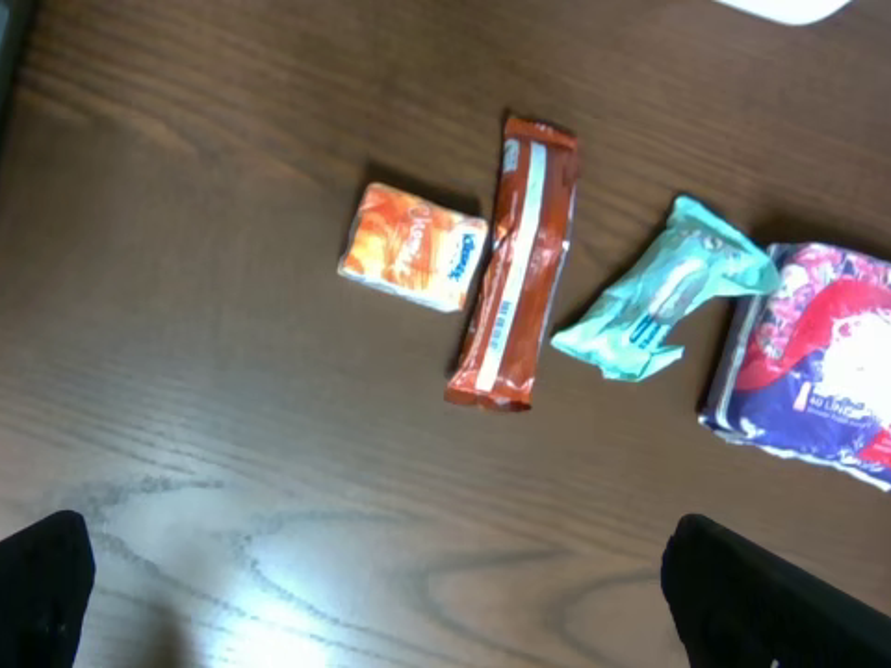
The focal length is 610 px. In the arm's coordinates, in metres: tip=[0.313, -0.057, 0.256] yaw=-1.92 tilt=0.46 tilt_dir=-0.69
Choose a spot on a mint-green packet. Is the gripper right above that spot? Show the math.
Mint-green packet: pixel (700, 262)
Spot straight below the gripper: (299, 379)
Error right in the image ≈ 0.225 m
Error up in the image ≈ 0.072 m
Image right, in the arm's axes = (cos(yaw), sin(yaw)) = (cos(-1.92), sin(-1.92)) = (-0.342, -0.940)
Image up, in the arm's axes = (-sin(yaw), cos(yaw)) = (0.940, -0.342)
Move = error right × image right + error up × image up = 0.225 × (-0.342, -0.940) + 0.072 × (0.940, -0.342) = (-0.009, -0.236) m
Target = tip + move = (0.313, -0.057) + (-0.009, -0.236) = (0.304, -0.293) m
Length of the move = √((-0.009)² + (-0.236)²) = 0.236 m
Lined up (within 0.02 m)? 0.236 ≥ 0.02, so no
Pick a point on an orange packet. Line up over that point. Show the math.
Orange packet: pixel (416, 242)
Spot straight below the gripper: (299, 379)
Error right in the image ≈ 0.061 m
Error up in the image ≈ 0.080 m
Image right, in the arm's axes = (cos(yaw), sin(yaw)) = (cos(-1.92), sin(-1.92)) = (-0.342, -0.940)
Image up, in the arm's axes = (-sin(yaw), cos(yaw)) = (0.940, -0.342)
Move = error right × image right + error up × image up = 0.061 × (-0.342, -0.940) + 0.080 × (0.940, -0.342) = (0.054, -0.085) m
Target = tip + move = (0.313, -0.057) + (0.054, -0.085) = (0.367, -0.142) m
Length of the move = √(0.054² + (-0.085)²) = 0.101 m
Lined up before moving (within 0.02 m)? 0.101 ≥ 0.02, so no
